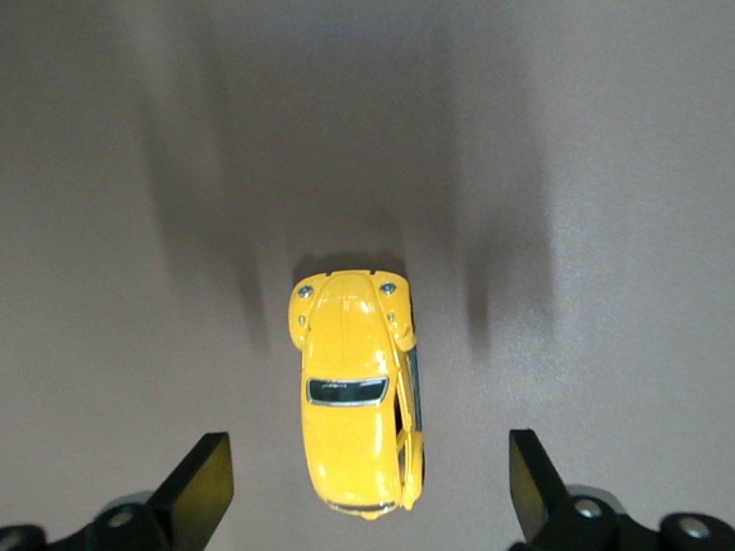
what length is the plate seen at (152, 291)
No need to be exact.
no plate in this image

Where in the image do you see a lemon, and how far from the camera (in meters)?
not visible

